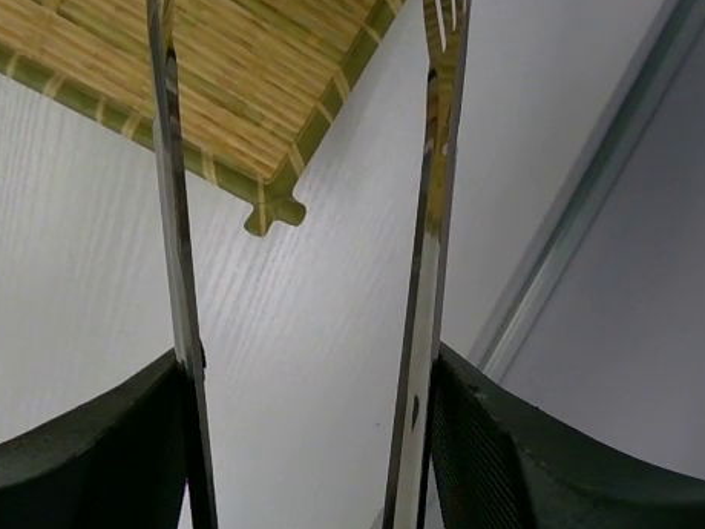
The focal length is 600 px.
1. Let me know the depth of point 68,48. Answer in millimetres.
205 mm
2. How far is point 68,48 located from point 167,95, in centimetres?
3.7 cm
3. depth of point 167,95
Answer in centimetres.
21.3 cm
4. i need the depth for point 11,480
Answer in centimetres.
6.5 cm
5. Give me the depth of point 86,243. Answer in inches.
9.5 in
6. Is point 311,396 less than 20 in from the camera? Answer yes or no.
yes
